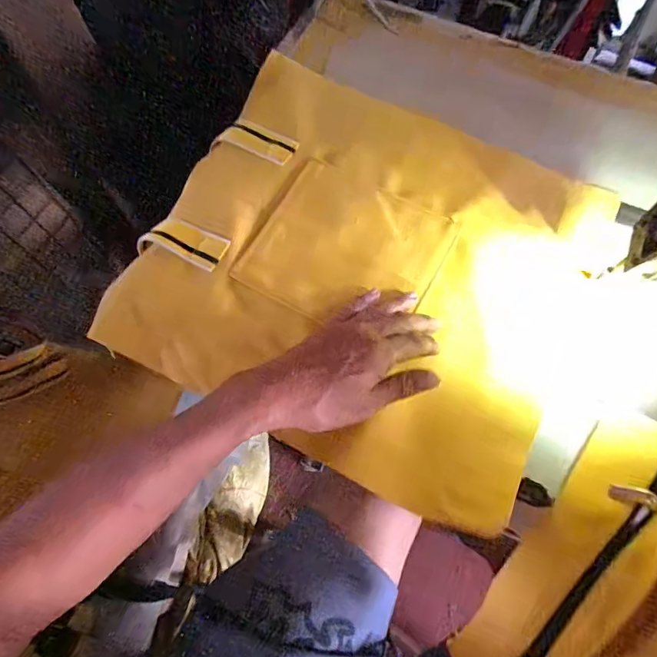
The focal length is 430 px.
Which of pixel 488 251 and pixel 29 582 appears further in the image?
pixel 488 251

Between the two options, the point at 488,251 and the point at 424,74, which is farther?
the point at 424,74

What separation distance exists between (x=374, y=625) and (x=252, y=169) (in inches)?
18.71

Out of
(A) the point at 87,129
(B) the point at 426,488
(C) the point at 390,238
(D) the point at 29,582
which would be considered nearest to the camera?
(D) the point at 29,582

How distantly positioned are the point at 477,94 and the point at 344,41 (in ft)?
0.549

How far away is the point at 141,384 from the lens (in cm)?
35.2

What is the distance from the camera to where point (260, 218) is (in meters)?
0.407

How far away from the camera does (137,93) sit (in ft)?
2.987

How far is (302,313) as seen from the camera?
379 mm

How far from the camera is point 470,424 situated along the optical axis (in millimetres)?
346

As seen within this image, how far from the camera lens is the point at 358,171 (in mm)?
435

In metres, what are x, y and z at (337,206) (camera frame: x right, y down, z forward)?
(0.008, -0.117, 0.415)

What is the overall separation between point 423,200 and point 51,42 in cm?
64.6

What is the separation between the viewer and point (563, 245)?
16.41 inches

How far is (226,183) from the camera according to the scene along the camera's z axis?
41.8cm

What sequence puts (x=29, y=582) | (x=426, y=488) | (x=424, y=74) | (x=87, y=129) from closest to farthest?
(x=29, y=582) → (x=426, y=488) → (x=424, y=74) → (x=87, y=129)

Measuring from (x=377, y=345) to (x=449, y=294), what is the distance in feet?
0.405

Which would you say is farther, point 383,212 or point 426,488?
point 383,212

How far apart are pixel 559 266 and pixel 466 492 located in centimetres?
23.3

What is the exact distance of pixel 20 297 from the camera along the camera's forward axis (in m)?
0.818

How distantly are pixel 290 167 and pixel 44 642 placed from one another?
0.687 metres

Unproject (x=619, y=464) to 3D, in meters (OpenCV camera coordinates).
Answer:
(0.222, 0.104, 0.333)

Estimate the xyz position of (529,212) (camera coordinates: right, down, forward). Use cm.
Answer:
(19.4, -11.2, 42.7)
